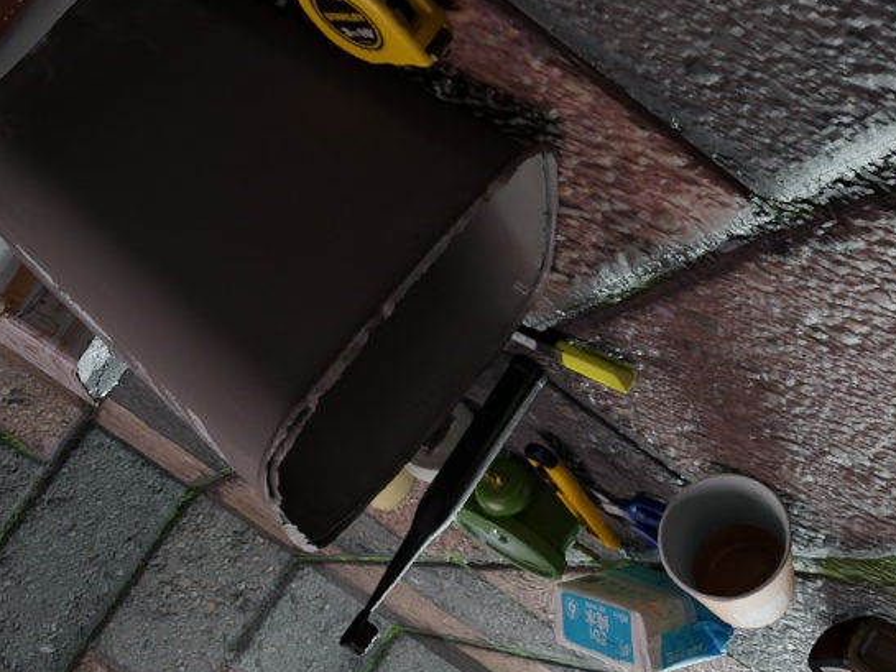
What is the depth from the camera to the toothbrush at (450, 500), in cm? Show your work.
Opposite edges: (533, 360), (348, 649)
Actual size across the line of sight ≈ 21.2 cm
Size in pixels = sqrt((533 - 348)^2 + (649 - 360)^2) = 343 px
Focal length ≈ 1510 px
Depth = focal length * actual size / size in pixels = 1510 * 21.2 / 343 = 93.3 cm
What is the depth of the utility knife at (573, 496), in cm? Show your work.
Opposite edges: (532, 443), (620, 550)
Actual size across the line of sight ≈ 10.3 cm
Size in pixels = sqrt((620 - 532)^2 + (550 - 443)^2) = 139 px
Depth = focal length * actual size / size in pixels = 1510 * 10.3 / 139 = 111.9 cm
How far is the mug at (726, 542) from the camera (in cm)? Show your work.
Opposite edges: (738, 474), (738, 629)
Actual size across the line of sight ≈ 9.7 cm
Size in pixels = 629 - 474 = 155 px
Depth = focal length * actual size / size in pixels = 1510 * 9.7 / 155 = 94.5 cm
